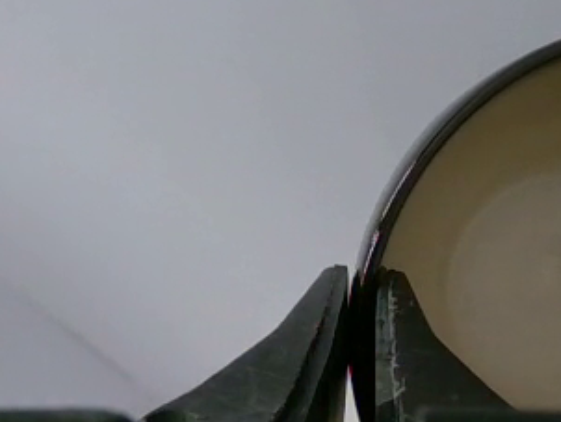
| depth to point (71, 194) (mm) | 538 |
| straight-line distance point (218, 264) to point (182, 103) (mm) | 149 |
| depth order point (103, 51) vs point (272, 296) - farther | point (272, 296) |
| point (117, 30) depth (from camera) (mm) | 371 |
| point (493, 17) or point (182, 103) farther away | point (182, 103) |
| depth at point (218, 264) (mm) | 504 |
